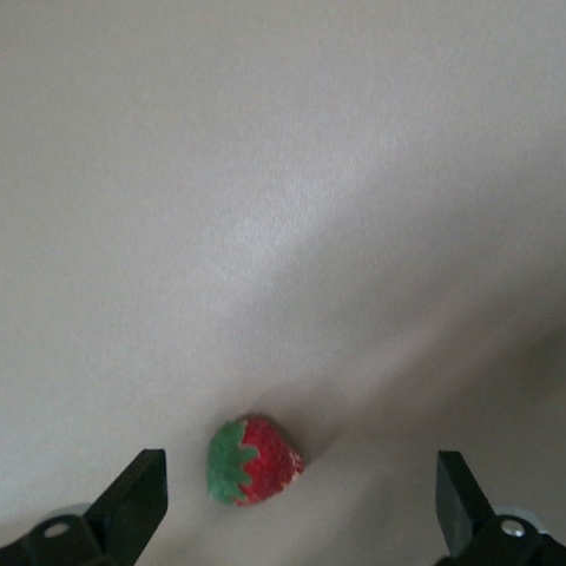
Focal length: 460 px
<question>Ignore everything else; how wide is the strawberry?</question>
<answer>0.037 m</answer>
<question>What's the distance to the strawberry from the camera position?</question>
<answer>0.171 m</answer>
